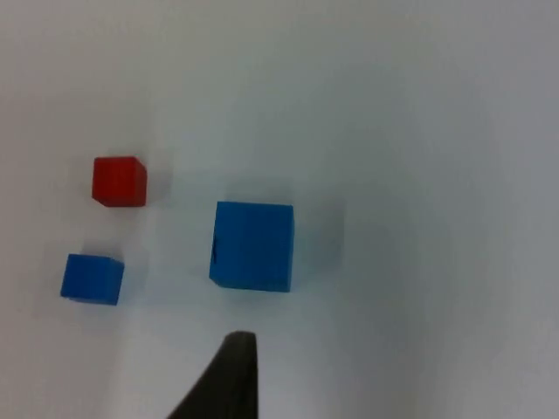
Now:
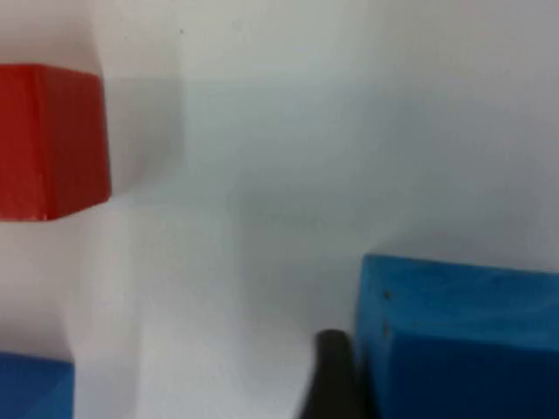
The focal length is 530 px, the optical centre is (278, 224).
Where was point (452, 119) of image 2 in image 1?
[262, 169]
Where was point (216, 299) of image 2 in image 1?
[173, 236]
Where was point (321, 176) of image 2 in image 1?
[216, 189]
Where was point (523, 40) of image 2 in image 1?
[285, 144]
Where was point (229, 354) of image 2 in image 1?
[177, 258]
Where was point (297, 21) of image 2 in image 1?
[208, 138]
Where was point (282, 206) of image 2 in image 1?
[201, 200]
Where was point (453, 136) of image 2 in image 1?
[263, 175]
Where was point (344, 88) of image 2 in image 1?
[224, 159]
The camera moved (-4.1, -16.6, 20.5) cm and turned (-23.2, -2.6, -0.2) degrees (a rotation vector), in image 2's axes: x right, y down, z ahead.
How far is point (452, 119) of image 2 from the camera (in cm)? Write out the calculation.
In image 1: (262, 169)
Lens distortion: small
Corrected for the turn = (262, 169) rotated by (23.2, 2.6, 0.2) degrees = (286, -71)
Disparity in y = -71 - 119 = -190 px
Pixels from centre = -71 - 224 = -295 px
Depth = (focal length * move down - pixels from centre * move ahead) / disparity = (530 * (-16.6) - (-295) * 20.5) / (-190) = (-8798 - (-6047.5)) / (-190) = -2750.5 / (-190) = 14.5 cm
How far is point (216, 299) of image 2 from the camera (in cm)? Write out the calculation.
In image 1: (173, 236)
Lens distortion: small
Corrected for the turn = (173, 236) rotated by (23.2, 2.6, 0.2) degrees = (191, 11)
Disparity in y = 11 - 299 = -288 px
Pixels from centre = 11 - 224 = -213 px
Depth = (focal length * move down - pixels from centre * move ahead) / disparity = (530 * (-16.6) - (-213) * 20.5) / (-288) = (-8798 - (-4366.5)) / (-288) = -4431.5 / (-288) = 15.4 cm
